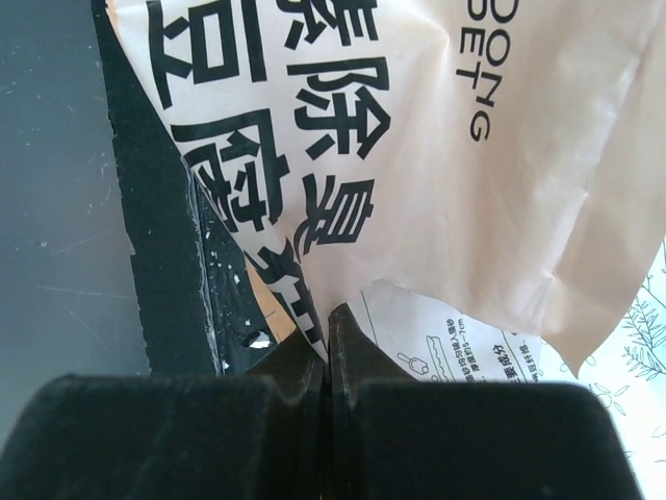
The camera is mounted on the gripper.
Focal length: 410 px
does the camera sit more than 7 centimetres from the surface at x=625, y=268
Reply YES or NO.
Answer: YES
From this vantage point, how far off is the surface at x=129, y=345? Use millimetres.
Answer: 293 millimetres
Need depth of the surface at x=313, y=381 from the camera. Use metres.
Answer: 0.08 metres
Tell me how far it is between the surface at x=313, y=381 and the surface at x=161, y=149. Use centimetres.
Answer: 24 centimetres
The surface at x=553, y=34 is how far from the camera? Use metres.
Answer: 0.09 metres
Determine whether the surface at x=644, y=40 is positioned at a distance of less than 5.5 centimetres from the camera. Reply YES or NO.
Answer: NO
